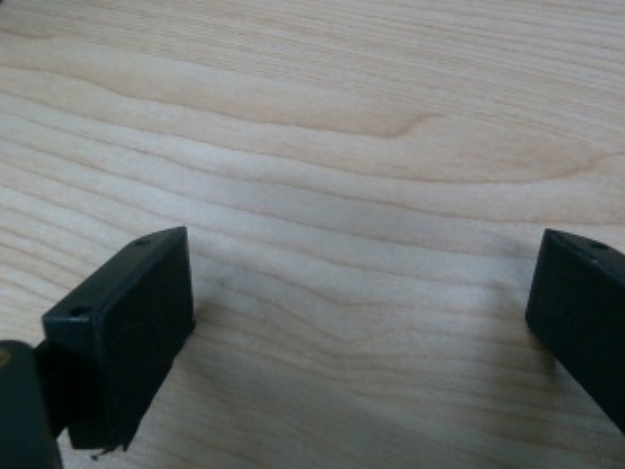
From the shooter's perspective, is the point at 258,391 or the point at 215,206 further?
the point at 215,206

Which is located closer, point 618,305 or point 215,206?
point 618,305

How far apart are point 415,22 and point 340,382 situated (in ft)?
0.412

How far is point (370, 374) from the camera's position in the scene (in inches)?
3.72

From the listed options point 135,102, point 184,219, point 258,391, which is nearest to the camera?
point 258,391

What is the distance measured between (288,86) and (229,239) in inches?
2.22

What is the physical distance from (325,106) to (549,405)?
0.099 metres

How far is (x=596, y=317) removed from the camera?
0.071 metres

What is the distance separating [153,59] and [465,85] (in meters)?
0.104

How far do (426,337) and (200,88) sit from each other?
0.334ft

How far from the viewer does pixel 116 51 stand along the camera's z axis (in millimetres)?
146

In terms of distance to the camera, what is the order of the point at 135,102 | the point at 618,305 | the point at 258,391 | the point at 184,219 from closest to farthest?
the point at 618,305, the point at 258,391, the point at 184,219, the point at 135,102

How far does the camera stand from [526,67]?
0.139 metres

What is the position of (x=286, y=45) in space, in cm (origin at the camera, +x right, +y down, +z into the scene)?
(-0.9, -6.5, 14.5)

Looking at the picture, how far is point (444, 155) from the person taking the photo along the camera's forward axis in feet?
0.401

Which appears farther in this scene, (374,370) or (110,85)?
(110,85)

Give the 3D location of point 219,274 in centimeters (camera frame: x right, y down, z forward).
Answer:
(-2.3, 1.0, 10.6)

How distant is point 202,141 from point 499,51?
0.103 metres

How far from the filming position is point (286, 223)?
11.3cm

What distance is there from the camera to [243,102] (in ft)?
0.438

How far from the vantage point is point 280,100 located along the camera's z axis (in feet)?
0.438

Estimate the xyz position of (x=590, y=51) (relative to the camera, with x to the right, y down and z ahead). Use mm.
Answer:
(94, -62, 142)

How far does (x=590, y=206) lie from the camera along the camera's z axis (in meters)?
0.113
